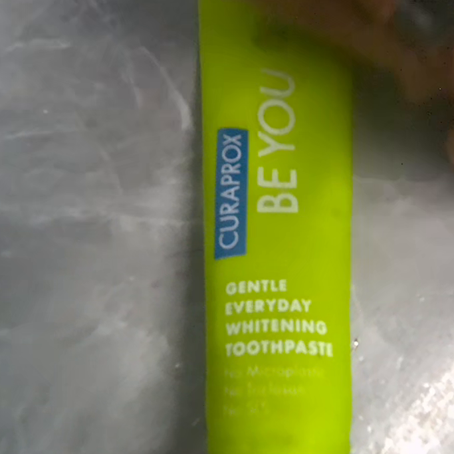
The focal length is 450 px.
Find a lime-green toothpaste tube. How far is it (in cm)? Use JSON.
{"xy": [276, 82], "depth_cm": 9.8}
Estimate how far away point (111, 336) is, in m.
0.11
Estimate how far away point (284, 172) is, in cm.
9.5
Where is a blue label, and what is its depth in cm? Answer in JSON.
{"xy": [231, 138], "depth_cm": 9.7}
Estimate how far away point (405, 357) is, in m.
0.12
